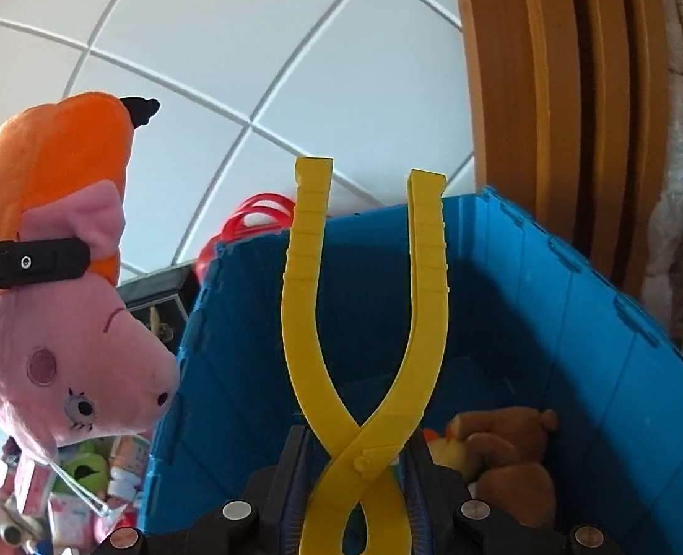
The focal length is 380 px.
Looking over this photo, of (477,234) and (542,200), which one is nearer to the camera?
(477,234)

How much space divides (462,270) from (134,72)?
0.766 m

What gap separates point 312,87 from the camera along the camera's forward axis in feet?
2.324

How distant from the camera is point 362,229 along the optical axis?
55.5 centimetres

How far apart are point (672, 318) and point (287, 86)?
1.269 m

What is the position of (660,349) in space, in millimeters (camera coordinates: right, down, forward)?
(253, 46, 220)

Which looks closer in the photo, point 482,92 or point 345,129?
point 482,92

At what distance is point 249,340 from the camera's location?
0.459 m

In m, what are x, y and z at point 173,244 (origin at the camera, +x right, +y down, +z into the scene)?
(-0.391, -0.087, 0.828)

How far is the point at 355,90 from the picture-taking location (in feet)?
2.361

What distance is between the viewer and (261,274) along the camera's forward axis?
0.540m

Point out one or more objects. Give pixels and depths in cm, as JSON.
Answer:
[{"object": "brown plush toy", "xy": [506, 446], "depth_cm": 36.0}, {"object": "blue container", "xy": [643, 410], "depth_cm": 23.7}]

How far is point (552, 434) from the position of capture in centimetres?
38.4

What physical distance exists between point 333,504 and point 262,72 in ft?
2.551

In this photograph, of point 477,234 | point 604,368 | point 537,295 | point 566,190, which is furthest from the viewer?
point 566,190

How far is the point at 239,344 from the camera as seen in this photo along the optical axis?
433 millimetres

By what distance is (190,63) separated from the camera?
0.647m

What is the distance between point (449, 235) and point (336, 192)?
0.325 m
